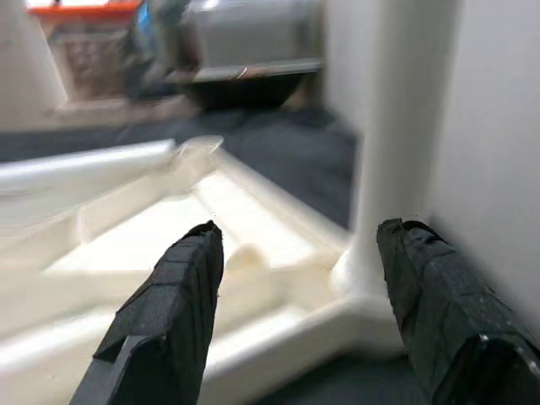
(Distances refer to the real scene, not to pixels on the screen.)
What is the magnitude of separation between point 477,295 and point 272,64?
781mm

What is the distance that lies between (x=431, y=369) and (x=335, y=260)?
0.134 metres

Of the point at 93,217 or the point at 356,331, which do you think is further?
the point at 93,217

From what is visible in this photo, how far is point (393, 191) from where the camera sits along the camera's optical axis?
0.163 meters

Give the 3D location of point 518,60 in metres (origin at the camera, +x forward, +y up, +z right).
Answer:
(0.246, 0.101, 0.182)

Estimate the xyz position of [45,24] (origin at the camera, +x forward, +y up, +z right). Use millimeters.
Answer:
(1058, 545, -687)

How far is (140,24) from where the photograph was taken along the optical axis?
105.0 cm

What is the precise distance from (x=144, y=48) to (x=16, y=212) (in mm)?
902

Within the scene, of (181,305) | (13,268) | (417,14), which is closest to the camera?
(181,305)

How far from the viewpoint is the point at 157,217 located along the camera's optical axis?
1.108ft

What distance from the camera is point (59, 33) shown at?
3.489 ft

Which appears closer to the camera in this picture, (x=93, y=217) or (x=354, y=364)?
(x=354, y=364)

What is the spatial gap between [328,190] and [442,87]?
0.740 ft

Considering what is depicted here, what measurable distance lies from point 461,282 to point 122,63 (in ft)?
4.032

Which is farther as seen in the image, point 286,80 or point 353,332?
point 286,80

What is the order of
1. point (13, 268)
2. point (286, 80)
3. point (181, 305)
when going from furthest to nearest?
1. point (286, 80)
2. point (13, 268)
3. point (181, 305)

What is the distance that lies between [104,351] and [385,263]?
0.240 feet

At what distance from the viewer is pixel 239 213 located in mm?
305

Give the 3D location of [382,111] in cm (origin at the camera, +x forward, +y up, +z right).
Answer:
(15.2, 3.9, 5.1)

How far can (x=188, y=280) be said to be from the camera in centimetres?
7.3

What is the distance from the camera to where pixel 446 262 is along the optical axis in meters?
0.075

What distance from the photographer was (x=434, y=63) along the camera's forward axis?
0.136 m

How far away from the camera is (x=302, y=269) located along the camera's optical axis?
0.199 meters
